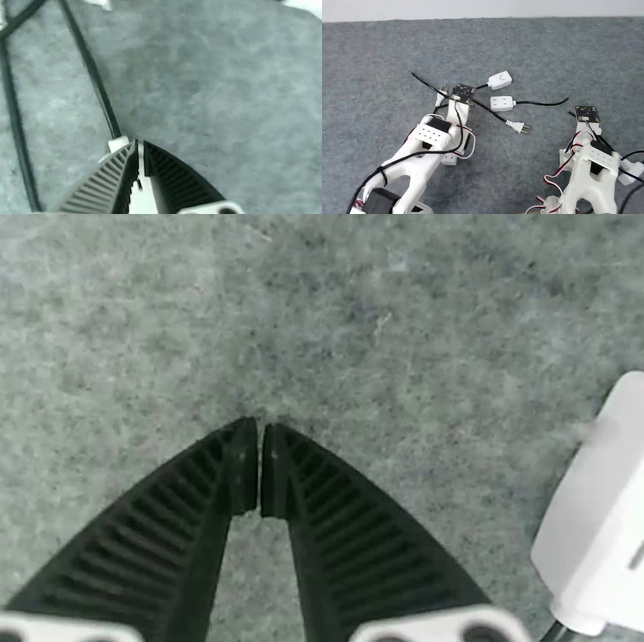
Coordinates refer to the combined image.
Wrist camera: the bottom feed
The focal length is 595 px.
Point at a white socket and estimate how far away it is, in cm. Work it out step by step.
Position in the image: (632, 507)
Endpoints: (624, 375), (624, 626)
Size in the image = 626 − 375 = 251 px
Real size ≈ 5.1 cm
Depth = focal length × real size ÷ size in the image = 595 × 5.1 ÷ 251 = 12.1 cm
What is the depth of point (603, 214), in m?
0.117
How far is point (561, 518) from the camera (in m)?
0.129
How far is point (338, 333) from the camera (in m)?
0.121
